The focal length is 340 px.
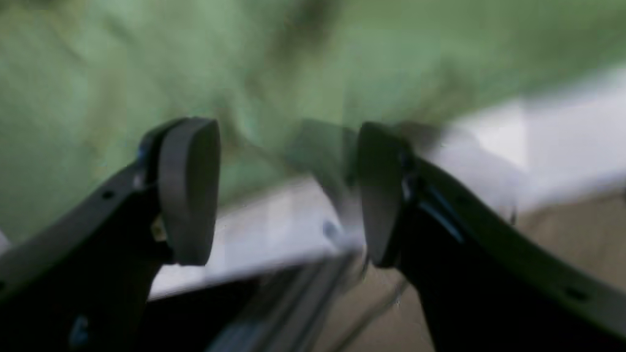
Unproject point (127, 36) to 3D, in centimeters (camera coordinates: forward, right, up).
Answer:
(18.5, -10.8, 8.1)

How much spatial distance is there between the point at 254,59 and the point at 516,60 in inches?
4.18

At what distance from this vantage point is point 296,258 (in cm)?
21.0

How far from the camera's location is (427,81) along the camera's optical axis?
5.33 inches

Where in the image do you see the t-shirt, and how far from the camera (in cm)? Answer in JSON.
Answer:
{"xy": [137, 43], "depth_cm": 18.3}

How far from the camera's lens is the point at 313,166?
0.566 feet

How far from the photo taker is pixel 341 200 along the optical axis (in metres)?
0.18

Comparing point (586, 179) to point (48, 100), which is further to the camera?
point (48, 100)

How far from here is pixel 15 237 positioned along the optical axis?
393 millimetres

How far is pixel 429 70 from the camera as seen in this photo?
133 mm

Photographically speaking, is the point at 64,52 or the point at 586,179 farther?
the point at 64,52

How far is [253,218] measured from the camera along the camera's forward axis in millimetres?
207

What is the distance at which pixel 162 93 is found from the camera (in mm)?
190

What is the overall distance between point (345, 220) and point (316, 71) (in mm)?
79

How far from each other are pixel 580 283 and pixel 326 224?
5.36 inches

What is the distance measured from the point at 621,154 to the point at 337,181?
107 mm

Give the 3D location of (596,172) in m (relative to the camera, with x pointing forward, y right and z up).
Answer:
(0.131, 0.103, 0.001)
